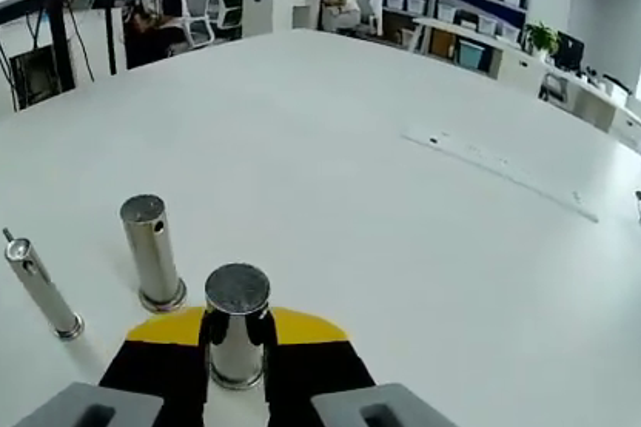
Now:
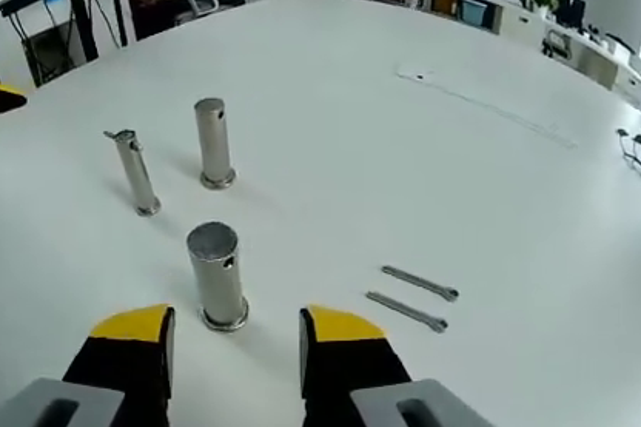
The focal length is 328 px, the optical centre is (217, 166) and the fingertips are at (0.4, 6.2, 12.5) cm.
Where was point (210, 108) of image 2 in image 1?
[147, 217]
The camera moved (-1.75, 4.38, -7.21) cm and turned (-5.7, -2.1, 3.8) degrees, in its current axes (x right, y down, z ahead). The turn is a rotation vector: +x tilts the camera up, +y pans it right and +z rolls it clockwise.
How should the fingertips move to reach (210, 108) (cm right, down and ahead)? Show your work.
In image 1: (147, 217)
Lens distortion: small
With the camera's turn undone = (147, 217) rotated by (5.7, 2.1, -3.8) degrees = (163, 188)
Shift in y = 188 - 108 = 80 px
Pixels from centre = 188 - 166 = 22 px
Depth = (focal length × move down - pixels from centre × move ahead) / shift = (328 × 4.38 - 22 × (-7.21)) / 80 = (1436.64 - (-158.62)) / 80 = 1595.26 / 80 = 19.9 cm
Right of the camera = (x - centre x) × depth / focal length = (210 - 217) × 19.9 / 328 = -0.4 cm
Down from the camera = (y - centre y) × depth / focal length = (108 - 166) × 19.9 / 328 = -3.5 cm
From the fingertips = (right, down, depth) - fingertips = (-0.4, -3.5, 19.9) - (0.4, 6.2, 12.5) = (-0.8, -9.7, 7.4) cm
Between the fingers? no
